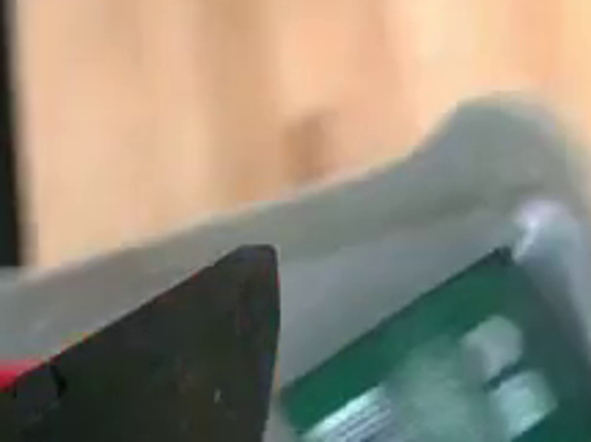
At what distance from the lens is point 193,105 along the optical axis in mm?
312

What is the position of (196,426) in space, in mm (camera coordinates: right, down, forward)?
(-8, 18, 84)

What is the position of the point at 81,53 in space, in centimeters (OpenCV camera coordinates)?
(-7.5, -6.0, 33.2)

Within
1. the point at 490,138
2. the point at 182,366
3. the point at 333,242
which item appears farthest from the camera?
the point at 333,242

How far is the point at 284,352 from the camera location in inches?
11.12

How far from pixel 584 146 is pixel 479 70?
1.65 inches

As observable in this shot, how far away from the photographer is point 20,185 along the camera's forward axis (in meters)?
0.33

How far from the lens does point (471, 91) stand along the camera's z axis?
27.8 centimetres

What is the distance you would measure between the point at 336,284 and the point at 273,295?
17.5 cm

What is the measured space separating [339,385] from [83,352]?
166mm

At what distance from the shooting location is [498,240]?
26.1cm

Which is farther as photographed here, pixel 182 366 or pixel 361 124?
pixel 361 124

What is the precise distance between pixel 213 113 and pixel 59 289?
0.08 m

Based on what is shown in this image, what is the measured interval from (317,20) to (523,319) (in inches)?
5.04

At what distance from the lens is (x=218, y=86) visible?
31.0 cm

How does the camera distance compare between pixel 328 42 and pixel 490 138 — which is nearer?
pixel 490 138

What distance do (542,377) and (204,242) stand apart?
0.10m

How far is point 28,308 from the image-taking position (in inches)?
10.67

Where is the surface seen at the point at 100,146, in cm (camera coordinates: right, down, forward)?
(-6.5, -2.6, 32.2)

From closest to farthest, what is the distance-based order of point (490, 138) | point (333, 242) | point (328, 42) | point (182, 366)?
1. point (182, 366)
2. point (490, 138)
3. point (333, 242)
4. point (328, 42)

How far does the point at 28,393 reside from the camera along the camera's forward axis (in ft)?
0.24

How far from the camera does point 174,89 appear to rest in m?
0.32
